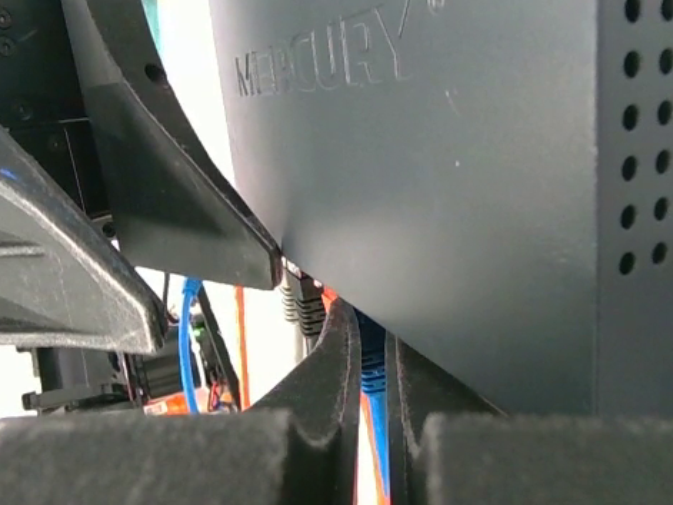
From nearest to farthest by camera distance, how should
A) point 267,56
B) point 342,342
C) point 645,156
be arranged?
point 645,156
point 342,342
point 267,56

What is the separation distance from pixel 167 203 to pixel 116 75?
4.1 cm

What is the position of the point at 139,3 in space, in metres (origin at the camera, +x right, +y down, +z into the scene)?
(-0.065, -0.082, 0.189)

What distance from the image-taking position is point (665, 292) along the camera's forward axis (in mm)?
59

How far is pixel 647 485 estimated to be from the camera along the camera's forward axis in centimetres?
3.0

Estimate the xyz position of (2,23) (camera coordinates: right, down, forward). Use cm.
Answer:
(-9.8, -6.8, 17.2)

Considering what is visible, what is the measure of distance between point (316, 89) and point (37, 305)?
0.090 metres

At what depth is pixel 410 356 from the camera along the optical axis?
0.100 m

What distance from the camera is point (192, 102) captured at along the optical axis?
374 millimetres

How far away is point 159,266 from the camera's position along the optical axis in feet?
0.614

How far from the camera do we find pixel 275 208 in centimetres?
15.3

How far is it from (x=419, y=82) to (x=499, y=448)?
5.5cm

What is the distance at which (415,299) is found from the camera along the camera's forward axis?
0.092 metres

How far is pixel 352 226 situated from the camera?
0.359 ft

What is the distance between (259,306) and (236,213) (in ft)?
0.627

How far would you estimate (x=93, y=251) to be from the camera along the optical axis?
12.9 centimetres

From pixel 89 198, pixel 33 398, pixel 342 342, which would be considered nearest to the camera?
pixel 342 342

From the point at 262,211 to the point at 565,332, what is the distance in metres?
0.116

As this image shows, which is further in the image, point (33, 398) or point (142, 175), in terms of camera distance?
point (33, 398)

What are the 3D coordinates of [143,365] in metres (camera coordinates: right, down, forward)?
(-0.163, 0.096, 0.494)

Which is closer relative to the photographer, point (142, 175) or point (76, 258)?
point (76, 258)

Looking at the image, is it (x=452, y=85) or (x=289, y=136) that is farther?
(x=289, y=136)
